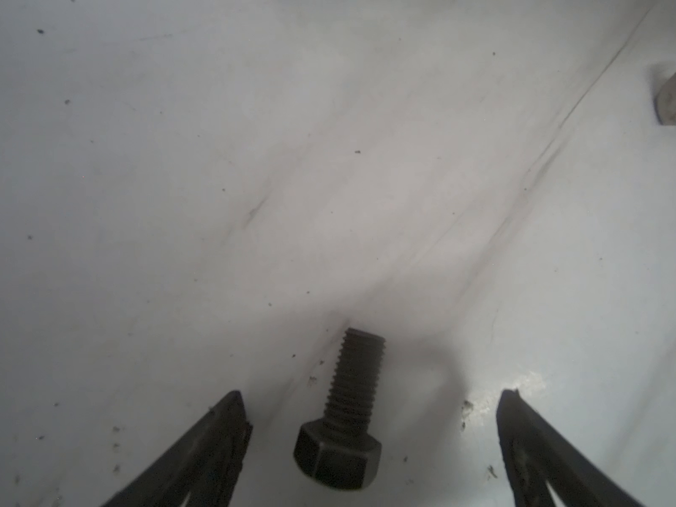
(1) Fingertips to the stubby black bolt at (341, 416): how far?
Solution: That's about 1.4 centimeters.
